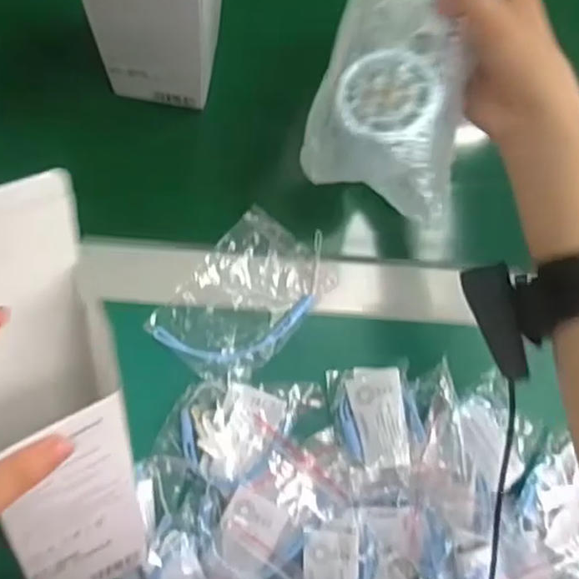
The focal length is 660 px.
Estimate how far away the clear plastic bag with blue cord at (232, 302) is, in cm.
50.6
